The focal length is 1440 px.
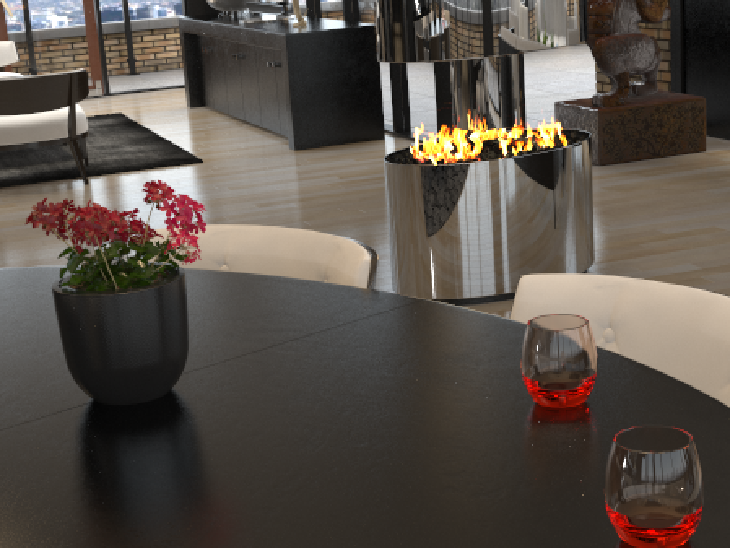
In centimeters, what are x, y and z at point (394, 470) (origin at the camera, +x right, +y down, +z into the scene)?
(3, 23, 166)

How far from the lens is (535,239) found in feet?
17.3

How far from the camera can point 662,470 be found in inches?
54.2

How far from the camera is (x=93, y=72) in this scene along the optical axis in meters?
13.2

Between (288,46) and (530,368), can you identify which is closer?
(530,368)

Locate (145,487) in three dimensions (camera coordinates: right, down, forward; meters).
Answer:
(-0.26, 0.25, 1.66)

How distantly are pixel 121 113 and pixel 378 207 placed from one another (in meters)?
5.11

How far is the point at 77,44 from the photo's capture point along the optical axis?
13.1 m

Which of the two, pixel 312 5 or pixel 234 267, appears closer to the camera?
pixel 234 267

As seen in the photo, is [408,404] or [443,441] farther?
[408,404]

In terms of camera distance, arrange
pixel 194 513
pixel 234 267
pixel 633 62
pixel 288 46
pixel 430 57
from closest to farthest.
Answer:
pixel 194 513
pixel 234 267
pixel 430 57
pixel 633 62
pixel 288 46

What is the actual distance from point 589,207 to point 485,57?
0.73 meters

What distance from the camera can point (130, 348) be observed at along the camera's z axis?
1.91m

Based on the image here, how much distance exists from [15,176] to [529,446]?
7636 mm

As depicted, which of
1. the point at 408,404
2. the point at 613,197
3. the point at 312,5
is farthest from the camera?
the point at 312,5

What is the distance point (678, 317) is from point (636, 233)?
4.09 meters

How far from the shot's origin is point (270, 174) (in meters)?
8.38

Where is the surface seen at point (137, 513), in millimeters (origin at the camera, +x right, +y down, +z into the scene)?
(-254, 267, 1589)

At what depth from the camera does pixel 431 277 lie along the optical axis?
5.24m

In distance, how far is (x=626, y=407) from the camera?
71.6 inches

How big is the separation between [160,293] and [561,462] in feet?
1.96

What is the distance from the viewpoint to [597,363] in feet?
6.57

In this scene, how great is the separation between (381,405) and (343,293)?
61cm
